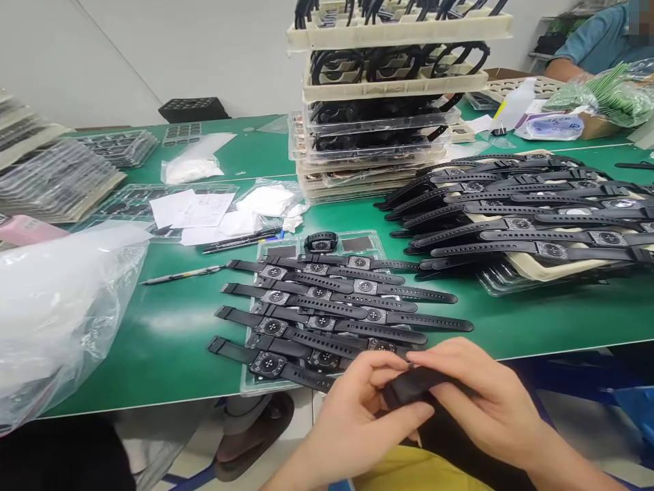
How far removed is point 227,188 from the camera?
574 mm

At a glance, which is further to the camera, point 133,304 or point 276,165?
point 276,165

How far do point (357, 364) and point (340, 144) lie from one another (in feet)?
1.34

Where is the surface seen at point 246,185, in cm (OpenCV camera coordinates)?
(-20.3, -20.5, 58.2)

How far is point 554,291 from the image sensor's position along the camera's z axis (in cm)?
33.9

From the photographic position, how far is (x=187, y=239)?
0.46 meters

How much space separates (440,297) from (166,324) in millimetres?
435

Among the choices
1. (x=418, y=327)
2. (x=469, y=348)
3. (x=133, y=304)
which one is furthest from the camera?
(x=133, y=304)

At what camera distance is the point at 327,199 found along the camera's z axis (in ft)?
1.64

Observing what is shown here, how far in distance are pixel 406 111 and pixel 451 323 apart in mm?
431

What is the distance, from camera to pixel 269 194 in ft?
1.75

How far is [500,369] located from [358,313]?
0.560 ft

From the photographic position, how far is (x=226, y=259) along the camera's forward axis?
17.10 inches

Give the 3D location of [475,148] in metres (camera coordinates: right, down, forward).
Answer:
(0.439, -0.379, 0.595)

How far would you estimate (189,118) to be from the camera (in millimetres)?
1685

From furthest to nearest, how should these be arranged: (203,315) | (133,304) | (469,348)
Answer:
(133,304), (203,315), (469,348)

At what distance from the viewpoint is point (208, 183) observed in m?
0.60

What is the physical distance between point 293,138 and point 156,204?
385 mm

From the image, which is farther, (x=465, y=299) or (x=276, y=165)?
(x=276, y=165)

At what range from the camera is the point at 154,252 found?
1.698 ft

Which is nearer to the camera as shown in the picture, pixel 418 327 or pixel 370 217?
pixel 418 327

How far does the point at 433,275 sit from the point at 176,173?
0.72m

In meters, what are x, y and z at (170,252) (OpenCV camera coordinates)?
(-0.330, 0.021, 0.504)
